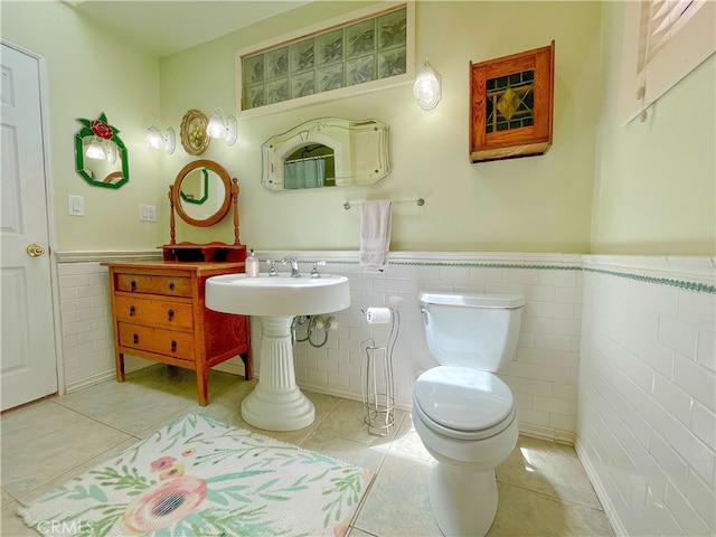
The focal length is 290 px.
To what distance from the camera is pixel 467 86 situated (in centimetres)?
147

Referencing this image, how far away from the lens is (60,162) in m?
1.78

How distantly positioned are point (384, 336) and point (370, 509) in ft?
2.59

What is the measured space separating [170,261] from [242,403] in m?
1.18

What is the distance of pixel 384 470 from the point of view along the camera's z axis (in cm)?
121

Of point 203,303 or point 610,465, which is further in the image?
point 203,303

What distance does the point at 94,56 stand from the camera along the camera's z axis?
193 centimetres

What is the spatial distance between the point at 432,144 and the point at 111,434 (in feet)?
7.11

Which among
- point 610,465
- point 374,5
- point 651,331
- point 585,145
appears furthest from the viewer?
point 374,5

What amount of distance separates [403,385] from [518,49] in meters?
1.77

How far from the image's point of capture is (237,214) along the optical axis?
2.02 m

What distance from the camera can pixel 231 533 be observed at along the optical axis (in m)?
0.95

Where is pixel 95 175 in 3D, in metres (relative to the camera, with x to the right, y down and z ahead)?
(-1.73, -0.62, 1.94)

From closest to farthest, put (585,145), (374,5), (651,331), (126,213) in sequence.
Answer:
(651,331) → (585,145) → (374,5) → (126,213)

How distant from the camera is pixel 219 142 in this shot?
208 centimetres

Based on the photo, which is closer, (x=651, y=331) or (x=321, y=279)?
(x=651, y=331)

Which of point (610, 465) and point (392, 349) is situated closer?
point (610, 465)

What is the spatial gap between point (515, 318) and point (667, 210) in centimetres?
59

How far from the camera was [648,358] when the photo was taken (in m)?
0.82

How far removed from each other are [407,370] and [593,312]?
90 cm

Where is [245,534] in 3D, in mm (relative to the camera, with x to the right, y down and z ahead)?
(-361, 854, 947)

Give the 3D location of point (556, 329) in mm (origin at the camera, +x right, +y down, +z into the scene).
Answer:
(918, 282, 1362)

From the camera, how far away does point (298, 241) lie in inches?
74.6
